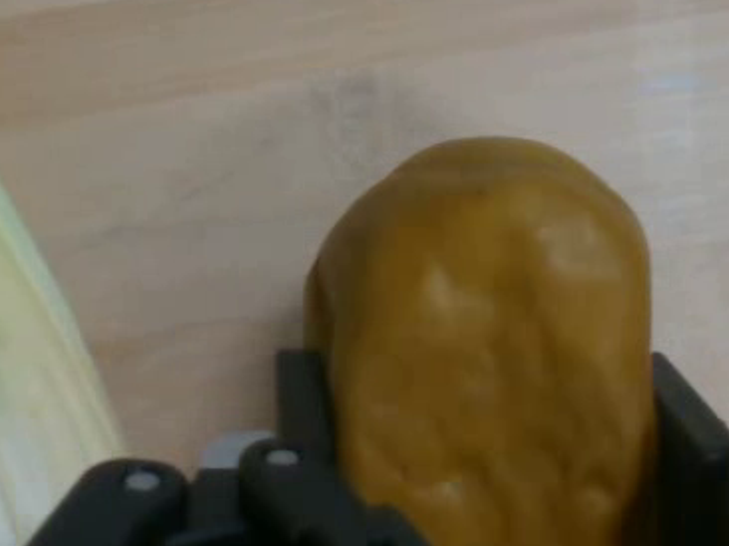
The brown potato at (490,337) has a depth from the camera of 15 cm.
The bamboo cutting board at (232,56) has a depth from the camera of 25 cm.
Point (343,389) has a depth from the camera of 16 cm.
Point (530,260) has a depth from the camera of 15 cm.
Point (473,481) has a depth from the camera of 15 cm.
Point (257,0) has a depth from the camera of 25 cm.
